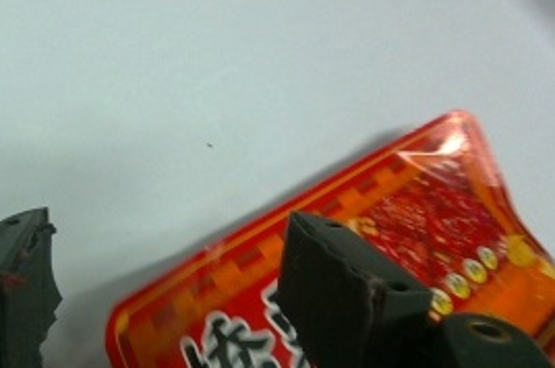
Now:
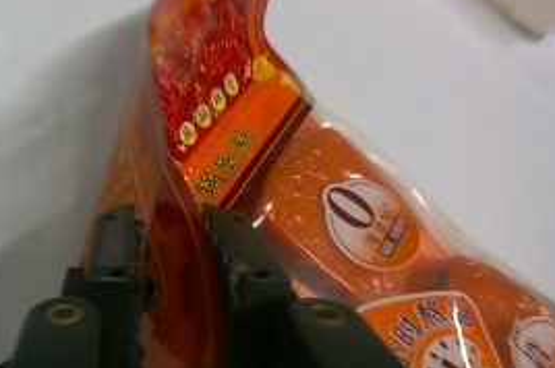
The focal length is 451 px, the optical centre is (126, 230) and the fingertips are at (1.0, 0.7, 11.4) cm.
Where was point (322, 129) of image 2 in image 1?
out of view
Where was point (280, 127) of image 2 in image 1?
[544, 324]
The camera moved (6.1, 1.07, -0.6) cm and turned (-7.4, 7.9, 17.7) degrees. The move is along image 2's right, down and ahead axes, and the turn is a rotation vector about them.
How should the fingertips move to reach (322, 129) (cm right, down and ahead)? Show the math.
Match in image 1: out of view, so can't triangulate
Depth by eye ~ 17.6 cm
Right of the camera = (x - centre x) * depth / focal length = (322 - 126) * 17.6 / 451 = 7.6 cm
Down from the camera = (y - centre y) * depth / focal length = (129 - 230) * 17.6 / 451 = -3.9 cm
From the fingertips = (right, down, depth) - fingertips = (7.6, -3.9, 17.6) - (1.0, 0.7, 11.4) = (6.6, -4.6, 6.2) cm
Between the fingers? no
